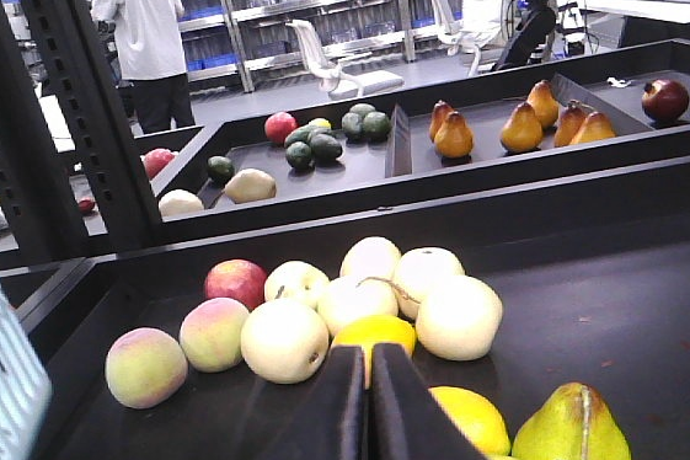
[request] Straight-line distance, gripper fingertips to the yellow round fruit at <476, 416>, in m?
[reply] Roughly 0.343 meters.
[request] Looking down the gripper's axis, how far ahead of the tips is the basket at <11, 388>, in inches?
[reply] Roughly 10.5 inches.
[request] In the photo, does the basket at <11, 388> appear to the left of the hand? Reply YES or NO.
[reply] YES.
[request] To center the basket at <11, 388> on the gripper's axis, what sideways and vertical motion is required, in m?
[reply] 0.243 meters left, 0.182 meters down.
